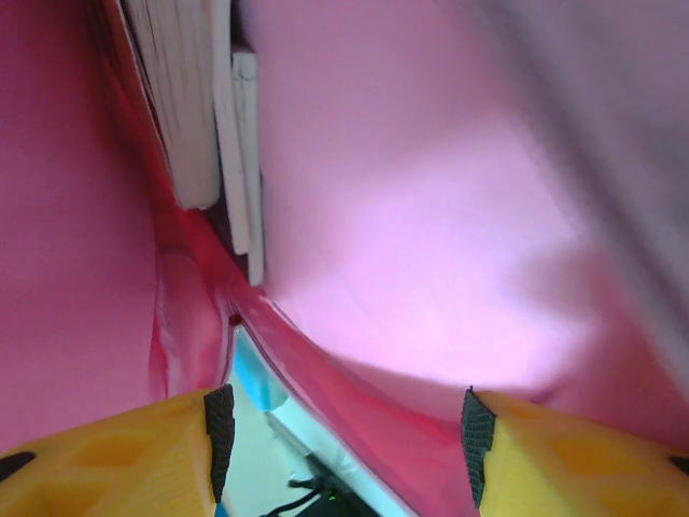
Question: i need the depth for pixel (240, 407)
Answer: 737 millimetres

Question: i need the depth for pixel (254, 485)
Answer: 741 millimetres

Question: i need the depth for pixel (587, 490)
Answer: 57 millimetres

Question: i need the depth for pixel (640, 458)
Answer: 63 millimetres

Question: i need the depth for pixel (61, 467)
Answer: 60 millimetres

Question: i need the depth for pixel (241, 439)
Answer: 734 millimetres

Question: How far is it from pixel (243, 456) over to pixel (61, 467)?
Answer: 756 millimetres

